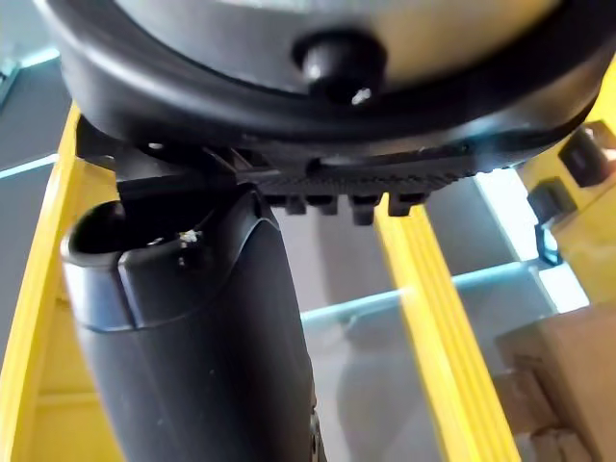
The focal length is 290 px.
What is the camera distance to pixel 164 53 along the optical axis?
5.1cm

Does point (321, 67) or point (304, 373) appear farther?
point (304, 373)

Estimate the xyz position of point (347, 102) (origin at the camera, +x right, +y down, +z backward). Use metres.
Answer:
(0.006, -0.025, -0.054)

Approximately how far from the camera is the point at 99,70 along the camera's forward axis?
52 mm

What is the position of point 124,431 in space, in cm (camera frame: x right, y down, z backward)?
(-3.6, 3.8, -5.5)

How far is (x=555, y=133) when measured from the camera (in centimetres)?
6.4

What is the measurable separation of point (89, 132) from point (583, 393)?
2.532 feet

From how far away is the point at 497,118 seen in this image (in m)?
0.056

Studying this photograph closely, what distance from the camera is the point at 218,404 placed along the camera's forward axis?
0.056 m

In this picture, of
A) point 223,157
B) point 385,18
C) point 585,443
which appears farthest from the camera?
point 585,443

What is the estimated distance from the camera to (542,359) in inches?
22.16

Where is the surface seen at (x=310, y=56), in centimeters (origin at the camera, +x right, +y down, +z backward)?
(-0.1, -3.0, -4.9)

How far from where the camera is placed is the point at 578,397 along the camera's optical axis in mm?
518

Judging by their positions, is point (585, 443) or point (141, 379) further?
point (585, 443)

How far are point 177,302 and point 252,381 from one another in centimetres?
2.4

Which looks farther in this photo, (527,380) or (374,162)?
(527,380)

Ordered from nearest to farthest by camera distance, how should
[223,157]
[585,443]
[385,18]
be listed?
[385,18] < [223,157] < [585,443]

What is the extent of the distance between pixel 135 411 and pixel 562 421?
75.8cm

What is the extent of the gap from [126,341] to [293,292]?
0.044 metres

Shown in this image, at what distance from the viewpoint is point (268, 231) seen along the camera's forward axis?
7.2 cm

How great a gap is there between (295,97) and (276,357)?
0.057m

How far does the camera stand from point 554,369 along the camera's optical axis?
21.28 inches

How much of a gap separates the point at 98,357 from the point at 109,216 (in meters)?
0.029
